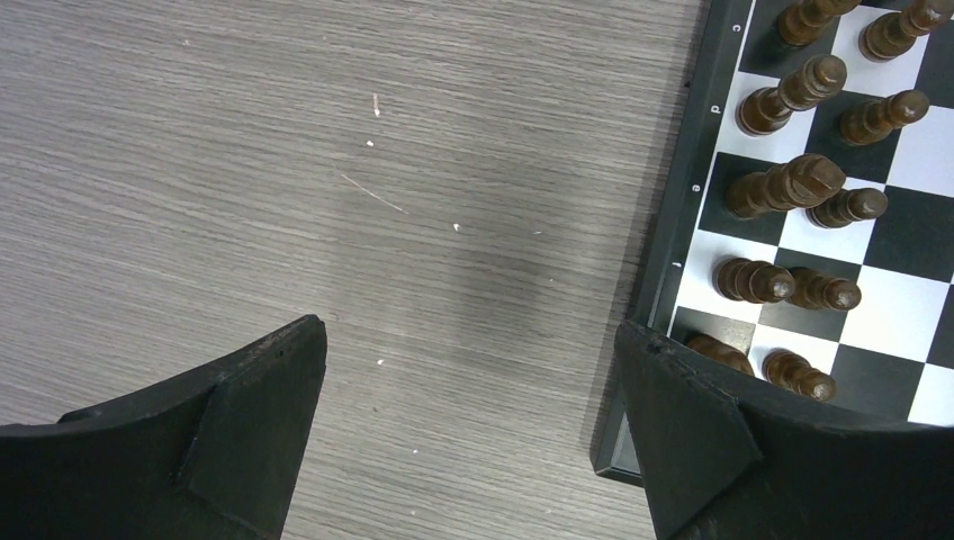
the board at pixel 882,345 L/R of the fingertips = right
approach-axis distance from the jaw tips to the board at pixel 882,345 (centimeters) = 1.6
